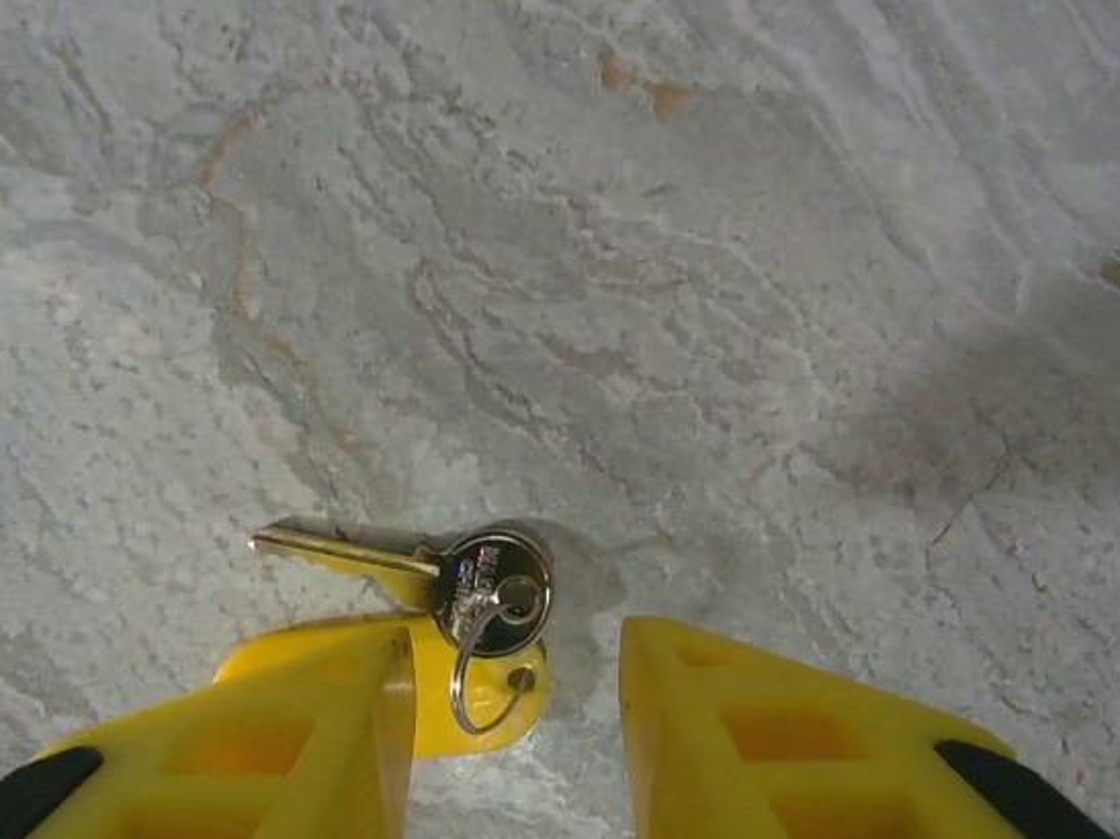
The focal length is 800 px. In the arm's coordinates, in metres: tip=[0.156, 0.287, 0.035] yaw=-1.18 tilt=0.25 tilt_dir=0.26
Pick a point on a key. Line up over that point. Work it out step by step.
Key: at (492, 588)
Where the gripper would land: (513, 591)
Error right in the picture ≈ -0.003 m
Error up in the picture ≈ 0.001 m
Picture right, in the arm's axes = (cos(yaw), sin(yaw)) = (cos(-1.18), sin(-1.18)) = (0.381, -0.925)
Picture up, in the arm's axes = (-sin(yaw), cos(yaw)) = (0.925, 0.381)
Move = error right × picture right + error up × picture up = -0.003 × (0.381, -0.925) + 0.001 × (0.925, 0.381) = (0.000, 0.003) m
Target = tip + move = (0.156, 0.287) + (0.000, 0.003) = (0.156, 0.290) m
Length of the move = √(0.000² + 0.003²) = 0.003 m
Lined up before the move (within 0.02 m)? 0.003 < 0.02, so yes
